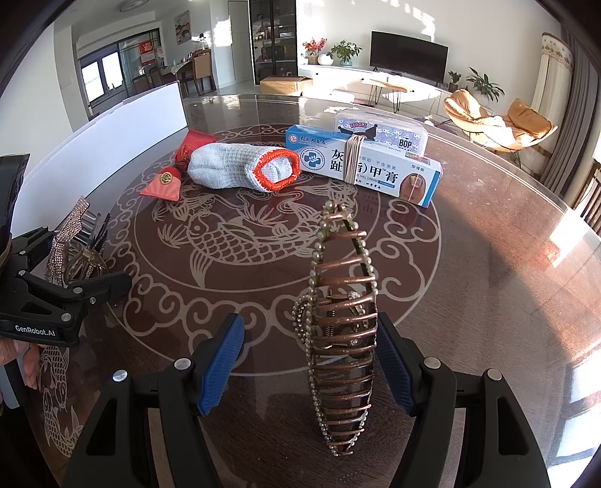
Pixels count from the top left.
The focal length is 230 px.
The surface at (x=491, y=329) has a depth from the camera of 4.6 inches.
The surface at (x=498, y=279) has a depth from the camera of 5.6 inches.
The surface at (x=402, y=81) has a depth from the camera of 69.2 inches.
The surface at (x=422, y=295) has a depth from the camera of 5.4 inches.
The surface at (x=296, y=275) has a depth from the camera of 5.9 inches.
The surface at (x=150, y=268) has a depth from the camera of 6.0 inches.
